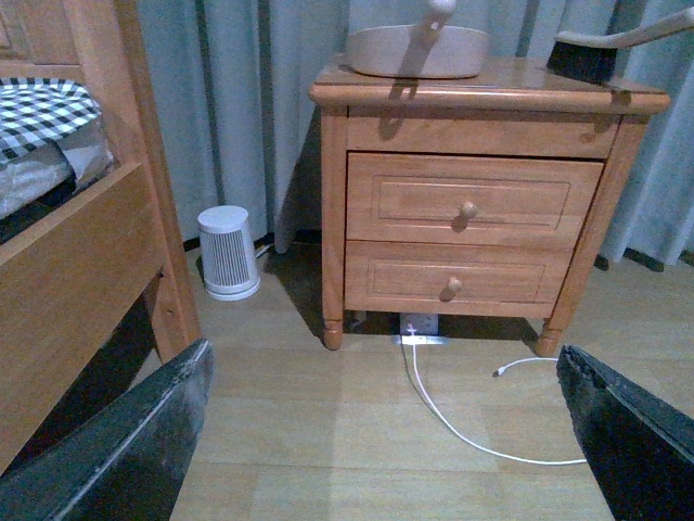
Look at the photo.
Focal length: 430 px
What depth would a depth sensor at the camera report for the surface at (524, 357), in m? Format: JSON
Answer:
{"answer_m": 0.865}
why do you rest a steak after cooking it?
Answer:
So it keeps its juices
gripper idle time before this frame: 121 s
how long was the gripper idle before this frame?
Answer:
121 s
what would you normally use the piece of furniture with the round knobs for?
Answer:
Storing things in its drawers
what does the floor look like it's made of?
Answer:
It looks like wood or wood-effect planks.
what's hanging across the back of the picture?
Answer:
Blue-grey curtains
